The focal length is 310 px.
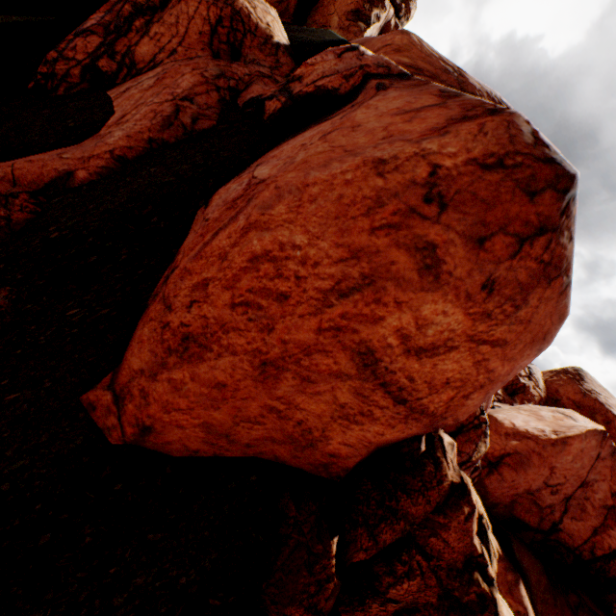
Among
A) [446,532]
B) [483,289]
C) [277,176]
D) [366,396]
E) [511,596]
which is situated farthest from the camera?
[511,596]

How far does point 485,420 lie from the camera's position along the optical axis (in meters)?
5.93

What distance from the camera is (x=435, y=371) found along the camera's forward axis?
2.93m

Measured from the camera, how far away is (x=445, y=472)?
367 centimetres

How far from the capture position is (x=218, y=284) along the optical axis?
2926 mm

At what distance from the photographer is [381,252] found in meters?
2.50

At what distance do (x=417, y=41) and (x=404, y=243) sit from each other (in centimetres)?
820

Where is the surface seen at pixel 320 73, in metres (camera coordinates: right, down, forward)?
(0.19, -3.78, 4.97)

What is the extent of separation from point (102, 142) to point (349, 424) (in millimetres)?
5866

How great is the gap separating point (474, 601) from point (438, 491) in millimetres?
1180

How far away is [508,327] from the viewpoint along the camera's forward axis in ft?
9.11

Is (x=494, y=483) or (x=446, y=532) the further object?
(x=494, y=483)

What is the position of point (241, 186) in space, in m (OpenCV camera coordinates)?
(-0.81, -1.47, 3.71)

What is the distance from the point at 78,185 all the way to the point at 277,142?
3.28m

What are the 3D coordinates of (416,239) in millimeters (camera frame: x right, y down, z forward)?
(857, -545, 2438)

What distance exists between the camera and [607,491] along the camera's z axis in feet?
86.7

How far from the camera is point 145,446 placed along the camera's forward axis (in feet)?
10.7

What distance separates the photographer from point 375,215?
8.37ft

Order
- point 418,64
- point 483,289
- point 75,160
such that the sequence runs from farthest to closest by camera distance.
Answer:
1. point 418,64
2. point 75,160
3. point 483,289

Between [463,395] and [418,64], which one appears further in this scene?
[418,64]

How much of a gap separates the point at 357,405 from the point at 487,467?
28.2m

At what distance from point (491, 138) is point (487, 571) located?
4607mm
